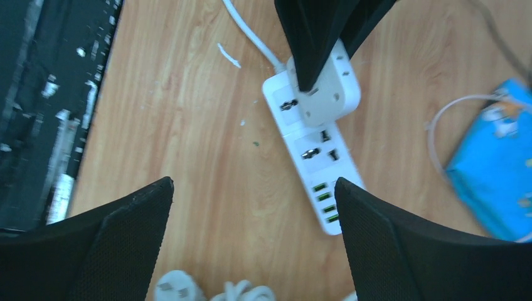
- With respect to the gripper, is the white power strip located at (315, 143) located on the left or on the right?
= right
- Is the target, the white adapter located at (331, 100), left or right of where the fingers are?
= right
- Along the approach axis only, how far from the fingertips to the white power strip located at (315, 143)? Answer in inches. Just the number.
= 3.4
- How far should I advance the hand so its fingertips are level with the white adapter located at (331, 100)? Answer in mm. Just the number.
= 79
